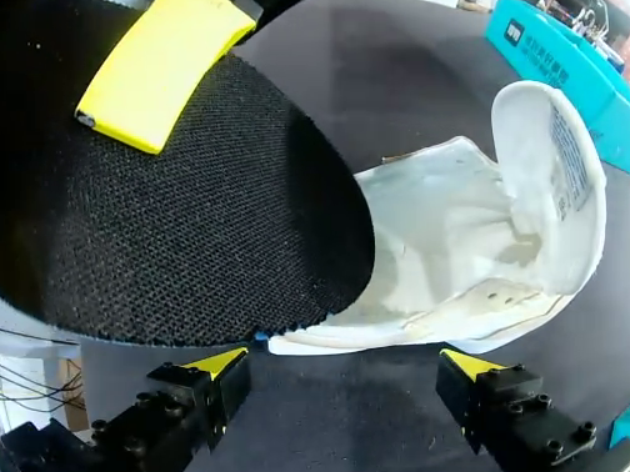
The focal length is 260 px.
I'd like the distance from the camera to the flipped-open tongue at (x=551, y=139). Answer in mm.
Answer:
66 mm
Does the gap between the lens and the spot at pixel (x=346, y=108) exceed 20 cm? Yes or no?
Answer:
yes
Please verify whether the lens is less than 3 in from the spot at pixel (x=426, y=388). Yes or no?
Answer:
no
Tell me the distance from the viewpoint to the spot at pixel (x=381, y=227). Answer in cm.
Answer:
16.4 cm
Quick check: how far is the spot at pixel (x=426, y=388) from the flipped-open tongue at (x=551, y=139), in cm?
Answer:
18.3 cm
